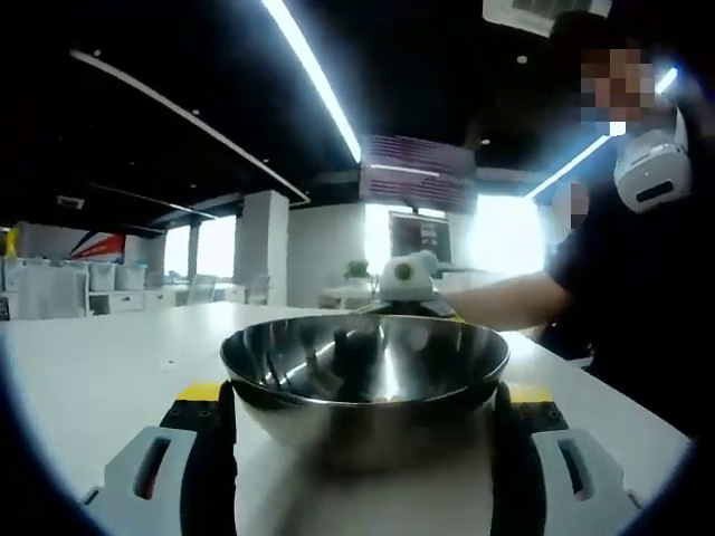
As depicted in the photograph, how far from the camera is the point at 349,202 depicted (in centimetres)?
494.4

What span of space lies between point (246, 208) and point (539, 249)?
6022mm

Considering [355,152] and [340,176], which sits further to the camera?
[340,176]

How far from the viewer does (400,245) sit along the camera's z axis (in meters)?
0.995

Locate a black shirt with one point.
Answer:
[637, 290]

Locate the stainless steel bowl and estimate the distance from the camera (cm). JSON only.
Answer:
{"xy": [363, 385], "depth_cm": 19.9}

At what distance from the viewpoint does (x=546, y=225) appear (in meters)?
3.884

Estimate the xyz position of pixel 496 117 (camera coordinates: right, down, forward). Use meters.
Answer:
(1.611, -1.905, 2.087)

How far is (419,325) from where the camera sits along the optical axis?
21.9 centimetres

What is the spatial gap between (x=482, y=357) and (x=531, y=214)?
5.290 metres

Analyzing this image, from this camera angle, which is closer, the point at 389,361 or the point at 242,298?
the point at 389,361

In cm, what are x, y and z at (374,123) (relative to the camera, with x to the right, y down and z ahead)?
(12.5, -188.5, 253.9)

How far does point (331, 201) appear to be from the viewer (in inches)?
197.91

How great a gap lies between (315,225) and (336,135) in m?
2.367

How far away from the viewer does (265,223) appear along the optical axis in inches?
160.06

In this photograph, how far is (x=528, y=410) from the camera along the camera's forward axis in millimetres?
65

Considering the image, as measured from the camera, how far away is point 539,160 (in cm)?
269.7

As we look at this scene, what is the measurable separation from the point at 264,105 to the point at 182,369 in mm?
2921

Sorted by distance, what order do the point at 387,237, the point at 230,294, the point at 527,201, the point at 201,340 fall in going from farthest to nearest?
1. the point at 527,201
2. the point at 230,294
3. the point at 387,237
4. the point at 201,340
